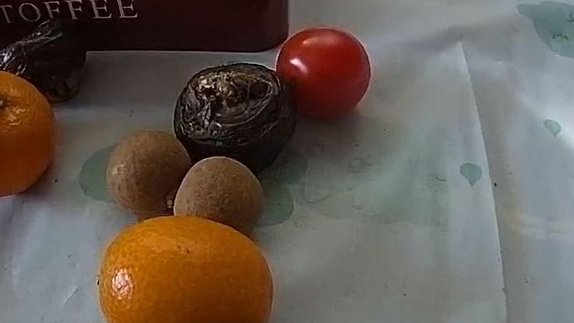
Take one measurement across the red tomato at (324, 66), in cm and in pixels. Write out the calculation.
Actual size ≈ 3.1 cm
Edges: (303, 29), (349, 112)
Size in pixels = √((349 - 303)² + (112 - 29)²) = 95 px
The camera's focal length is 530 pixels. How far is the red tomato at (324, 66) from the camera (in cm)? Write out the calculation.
Distance = focal length · actual size / size in pixels = 530 · 3.1 / 95 = 17.3 cm
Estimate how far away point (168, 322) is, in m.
0.112
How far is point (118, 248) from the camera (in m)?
0.122
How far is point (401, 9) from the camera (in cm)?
20.8
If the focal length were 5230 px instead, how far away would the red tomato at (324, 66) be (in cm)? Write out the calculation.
Distance = focal length · actual size / size in pixels = 5230 · 3.1 / 95 = 170.7 cm
